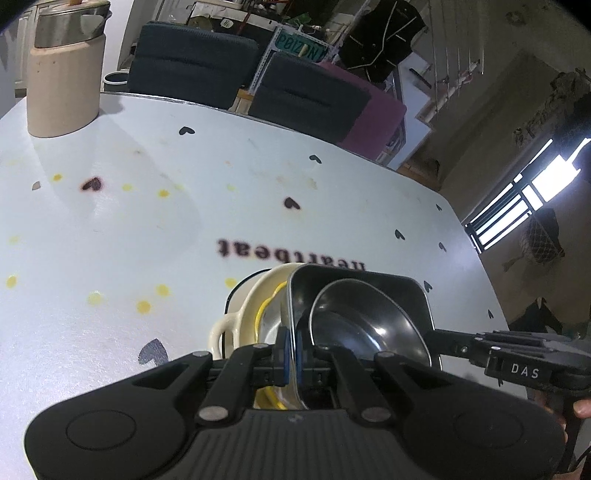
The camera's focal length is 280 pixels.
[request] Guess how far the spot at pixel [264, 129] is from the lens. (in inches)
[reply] 20.3 in
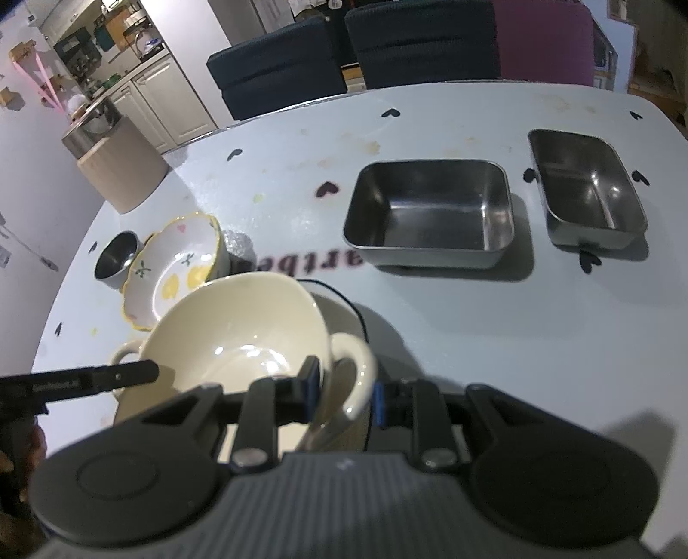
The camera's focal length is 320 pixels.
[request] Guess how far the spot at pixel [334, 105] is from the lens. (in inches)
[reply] 18.4 in
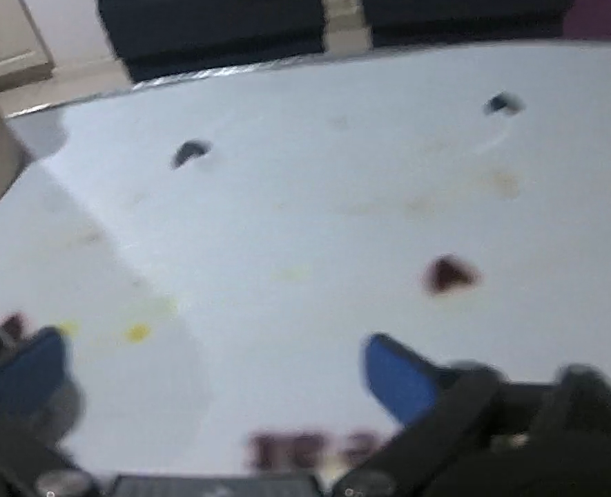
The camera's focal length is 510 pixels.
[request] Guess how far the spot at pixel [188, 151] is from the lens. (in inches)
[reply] 17.0 in
